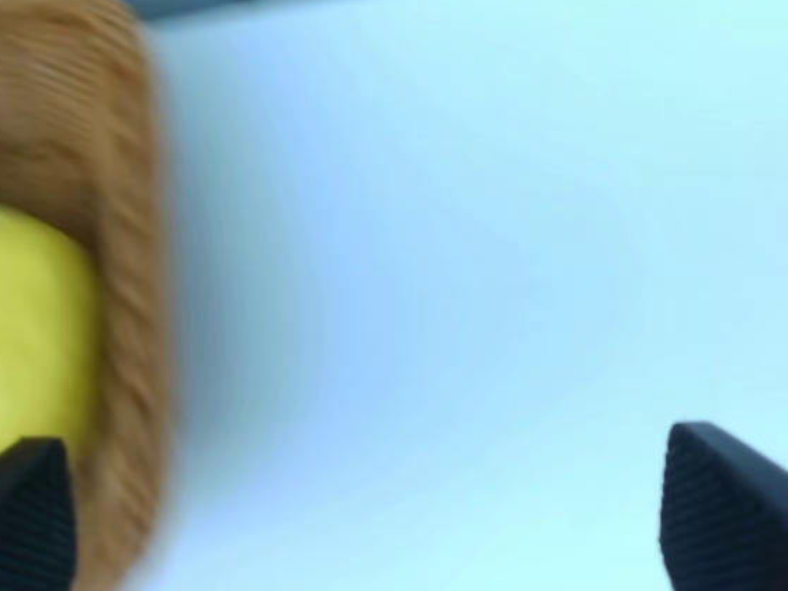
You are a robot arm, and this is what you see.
1. How far ahead of the fingertips, along the gripper's axis, is the tan basket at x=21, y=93? Use a full sentence.
The approach-axis offset between the TCP and the tan basket is 8.5 inches.
2. For alignment with the tan basket, how should the TCP move sideways and vertically in the tool frame? Use a full sentence.
The alignment correction needed for the tan basket in the gripper's own frame is 4.7 inches to the left and 0.4 inches up.
